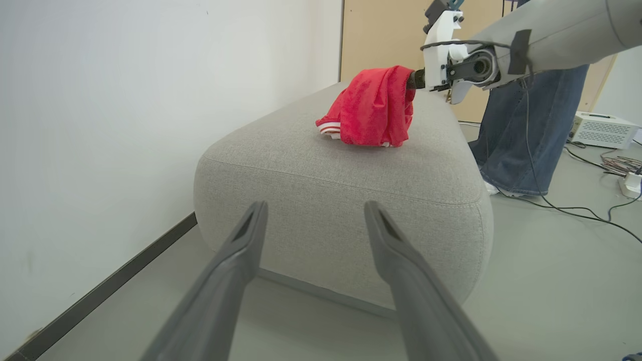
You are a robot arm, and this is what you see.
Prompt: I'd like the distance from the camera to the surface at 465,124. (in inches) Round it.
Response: approx. 65 inches

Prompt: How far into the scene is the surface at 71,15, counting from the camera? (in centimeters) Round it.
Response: approx. 40 centimeters

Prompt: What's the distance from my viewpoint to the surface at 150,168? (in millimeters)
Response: approx. 608 millimeters

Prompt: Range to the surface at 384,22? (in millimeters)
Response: approx. 1674 millimeters

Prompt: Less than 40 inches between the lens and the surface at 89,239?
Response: yes

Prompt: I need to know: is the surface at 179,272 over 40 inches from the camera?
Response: no

